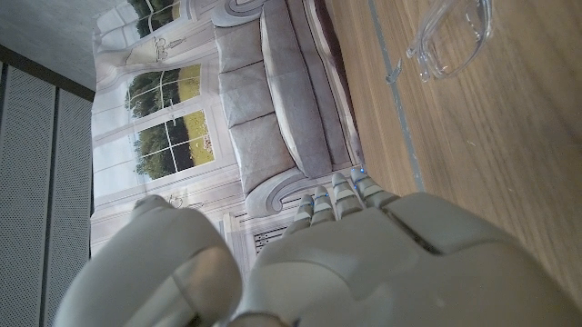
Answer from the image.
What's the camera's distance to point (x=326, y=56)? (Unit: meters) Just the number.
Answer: 0.604
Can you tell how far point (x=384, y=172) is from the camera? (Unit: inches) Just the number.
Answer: 15.4
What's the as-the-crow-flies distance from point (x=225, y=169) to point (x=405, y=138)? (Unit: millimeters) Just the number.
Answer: 472
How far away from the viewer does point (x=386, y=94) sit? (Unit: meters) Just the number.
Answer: 0.317
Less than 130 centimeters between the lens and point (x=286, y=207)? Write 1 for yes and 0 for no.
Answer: 1
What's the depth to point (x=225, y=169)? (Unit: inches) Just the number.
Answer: 23.4
